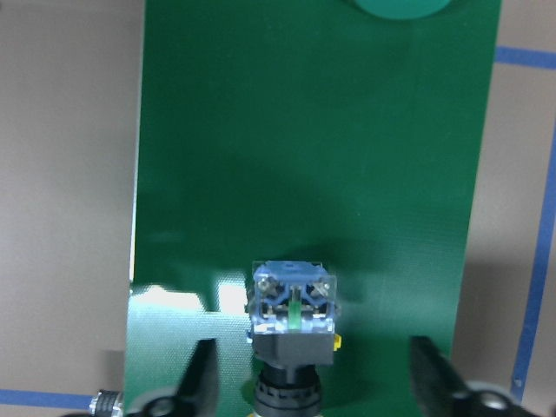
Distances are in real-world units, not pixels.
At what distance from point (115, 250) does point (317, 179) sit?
0.14 m

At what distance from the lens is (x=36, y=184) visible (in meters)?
0.24

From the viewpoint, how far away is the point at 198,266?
0.18 metres

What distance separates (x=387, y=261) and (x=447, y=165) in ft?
0.16

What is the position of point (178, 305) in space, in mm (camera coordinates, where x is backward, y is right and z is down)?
(-180, -45, 42)

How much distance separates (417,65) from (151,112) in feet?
0.38

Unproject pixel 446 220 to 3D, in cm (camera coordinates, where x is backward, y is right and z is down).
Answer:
(-18.0, 7.4, 0.5)

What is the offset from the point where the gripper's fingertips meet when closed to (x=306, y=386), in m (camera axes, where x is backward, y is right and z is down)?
(-0.001, -0.002, 0.013)

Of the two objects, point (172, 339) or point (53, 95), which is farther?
point (53, 95)

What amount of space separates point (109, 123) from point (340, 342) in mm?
179

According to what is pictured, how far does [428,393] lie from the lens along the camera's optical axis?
129mm

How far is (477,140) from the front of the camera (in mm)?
176

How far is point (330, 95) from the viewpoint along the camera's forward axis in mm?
172

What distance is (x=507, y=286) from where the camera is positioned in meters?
0.26

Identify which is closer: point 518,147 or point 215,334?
point 215,334

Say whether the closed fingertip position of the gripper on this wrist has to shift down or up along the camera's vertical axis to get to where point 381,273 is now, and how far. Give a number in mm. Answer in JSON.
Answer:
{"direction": "up", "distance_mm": 29}

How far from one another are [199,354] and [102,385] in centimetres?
16.0

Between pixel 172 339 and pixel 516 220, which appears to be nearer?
pixel 172 339

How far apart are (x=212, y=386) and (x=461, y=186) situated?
132 millimetres

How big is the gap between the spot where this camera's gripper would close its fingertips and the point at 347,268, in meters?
0.04

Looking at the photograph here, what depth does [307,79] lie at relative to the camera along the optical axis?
0.17 metres

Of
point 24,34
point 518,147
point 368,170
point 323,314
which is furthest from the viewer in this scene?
point 518,147

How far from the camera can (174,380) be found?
184 mm

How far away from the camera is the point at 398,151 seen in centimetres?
17.6

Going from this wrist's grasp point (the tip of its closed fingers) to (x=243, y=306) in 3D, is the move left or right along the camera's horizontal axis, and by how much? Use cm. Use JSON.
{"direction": "left", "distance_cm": 2.9}

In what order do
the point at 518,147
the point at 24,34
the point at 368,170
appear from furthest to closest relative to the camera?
the point at 518,147, the point at 24,34, the point at 368,170

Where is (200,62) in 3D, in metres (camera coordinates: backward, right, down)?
(-0.167, -0.033, -0.061)
